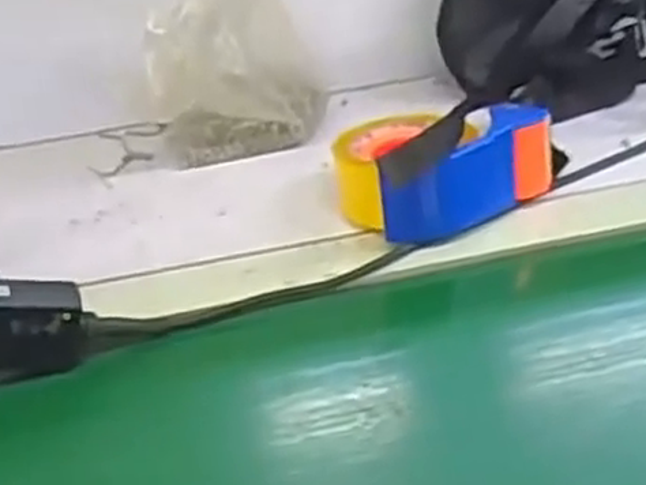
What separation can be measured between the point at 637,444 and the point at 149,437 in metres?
0.347

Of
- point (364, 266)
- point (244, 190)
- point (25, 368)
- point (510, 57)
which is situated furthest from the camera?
point (510, 57)

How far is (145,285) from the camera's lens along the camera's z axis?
0.665 m

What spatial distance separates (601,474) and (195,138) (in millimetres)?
421

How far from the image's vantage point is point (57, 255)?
0.707 metres

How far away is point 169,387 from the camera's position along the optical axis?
2.294ft

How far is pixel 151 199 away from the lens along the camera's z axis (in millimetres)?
780

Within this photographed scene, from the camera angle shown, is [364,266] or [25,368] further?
[364,266]

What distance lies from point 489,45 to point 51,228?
1.362 feet

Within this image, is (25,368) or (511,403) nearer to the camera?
(25,368)

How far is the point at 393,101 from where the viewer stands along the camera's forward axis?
0.888m

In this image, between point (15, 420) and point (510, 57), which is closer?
point (15, 420)

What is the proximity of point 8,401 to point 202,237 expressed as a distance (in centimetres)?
18.0

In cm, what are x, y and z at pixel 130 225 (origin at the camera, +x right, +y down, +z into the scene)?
(-14.7, -1.3, 74.4)

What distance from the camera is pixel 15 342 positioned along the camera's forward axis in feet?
1.934

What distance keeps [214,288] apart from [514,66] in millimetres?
372

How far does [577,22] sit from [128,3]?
42.1 cm

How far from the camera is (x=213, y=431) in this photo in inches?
27.84

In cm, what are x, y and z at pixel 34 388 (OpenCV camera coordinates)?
(-19.6, 9.9, 65.5)

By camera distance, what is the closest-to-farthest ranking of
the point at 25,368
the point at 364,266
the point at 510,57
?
1. the point at 25,368
2. the point at 364,266
3. the point at 510,57

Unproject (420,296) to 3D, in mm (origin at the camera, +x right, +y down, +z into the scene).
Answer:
(73, 41, 734)

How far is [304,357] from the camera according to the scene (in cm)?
72.7

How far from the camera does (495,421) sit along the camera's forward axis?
2.327 feet
